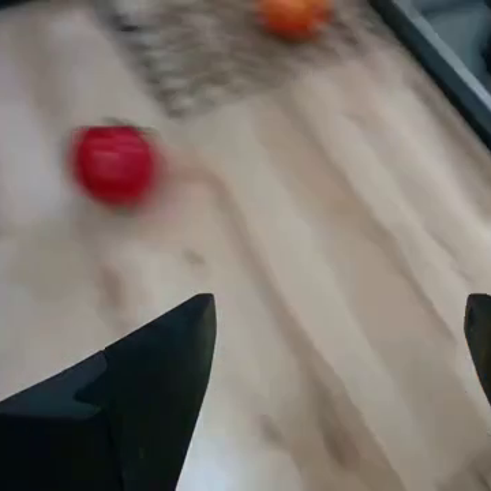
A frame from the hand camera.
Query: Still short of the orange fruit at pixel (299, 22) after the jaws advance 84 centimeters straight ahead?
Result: nope
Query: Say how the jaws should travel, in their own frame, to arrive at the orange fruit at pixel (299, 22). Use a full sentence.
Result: Measured from the fingertips in the gripper's frame, the orange fruit at pixel (299, 22) lies 23 millimeters left, 104 millimeters up and 376 millimeters forward.
